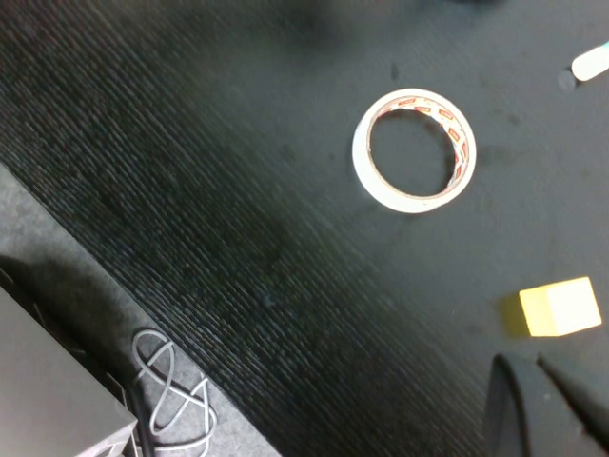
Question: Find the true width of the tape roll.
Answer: The real width of the tape roll is roughly 9.6 cm.

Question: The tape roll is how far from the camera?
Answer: The tape roll has a depth from the camera of 46.2 cm.

